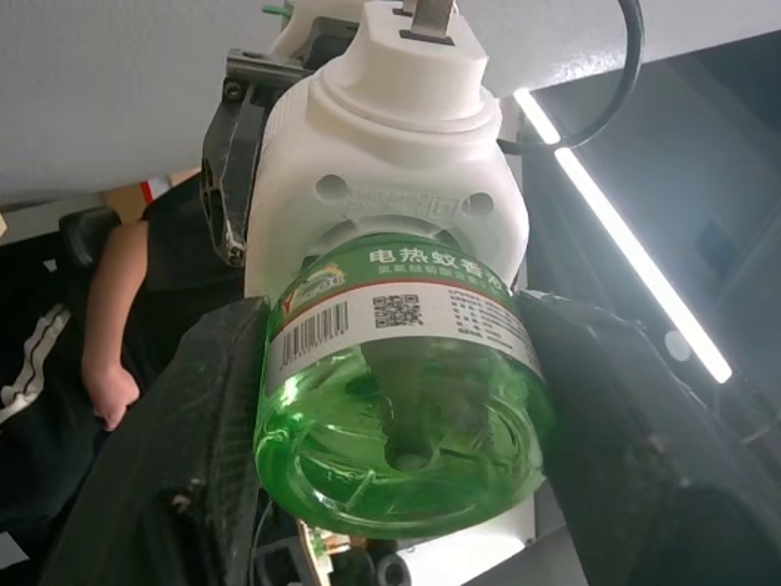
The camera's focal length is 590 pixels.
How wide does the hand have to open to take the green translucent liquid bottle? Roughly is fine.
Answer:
4 centimetres
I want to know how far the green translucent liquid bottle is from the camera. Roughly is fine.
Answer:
7 centimetres
